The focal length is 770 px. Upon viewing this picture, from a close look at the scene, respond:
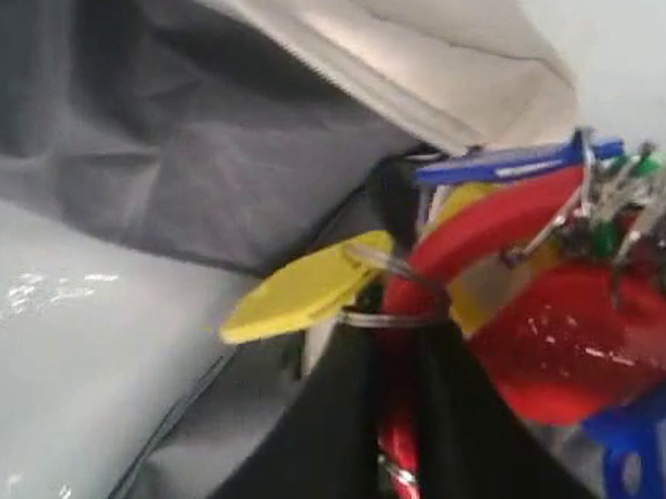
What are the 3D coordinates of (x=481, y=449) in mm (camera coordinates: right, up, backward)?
(15, -21, -82)

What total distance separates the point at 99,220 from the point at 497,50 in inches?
5.74

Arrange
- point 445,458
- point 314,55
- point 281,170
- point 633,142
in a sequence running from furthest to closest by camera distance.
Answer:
point 633,142, point 281,170, point 314,55, point 445,458

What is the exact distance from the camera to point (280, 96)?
25.9 cm

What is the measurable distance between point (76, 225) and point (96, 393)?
73 millimetres

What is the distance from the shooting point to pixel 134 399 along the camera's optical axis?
31.4 centimetres

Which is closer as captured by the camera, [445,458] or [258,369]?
[445,458]

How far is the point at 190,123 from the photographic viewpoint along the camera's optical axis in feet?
0.847

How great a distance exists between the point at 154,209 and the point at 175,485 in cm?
8.8

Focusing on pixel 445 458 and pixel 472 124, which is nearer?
pixel 445 458

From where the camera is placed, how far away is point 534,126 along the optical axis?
243 millimetres

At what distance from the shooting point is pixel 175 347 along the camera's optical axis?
318 mm

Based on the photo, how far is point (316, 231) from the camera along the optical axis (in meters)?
0.284

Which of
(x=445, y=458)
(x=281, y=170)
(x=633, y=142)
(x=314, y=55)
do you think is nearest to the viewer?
(x=445, y=458)

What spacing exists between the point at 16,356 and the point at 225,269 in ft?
0.286

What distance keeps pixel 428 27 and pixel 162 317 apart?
0.522 ft

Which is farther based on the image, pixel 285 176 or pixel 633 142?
pixel 633 142

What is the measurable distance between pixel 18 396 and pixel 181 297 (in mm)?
68

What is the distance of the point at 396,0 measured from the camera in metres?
0.242

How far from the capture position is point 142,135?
0.835 ft

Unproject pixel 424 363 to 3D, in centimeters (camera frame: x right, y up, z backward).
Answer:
(1.2, -1.4, -10.0)

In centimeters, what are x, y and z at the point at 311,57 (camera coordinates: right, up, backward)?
(-0.6, 5.4, -21.3)

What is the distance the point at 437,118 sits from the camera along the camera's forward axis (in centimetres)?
22.5
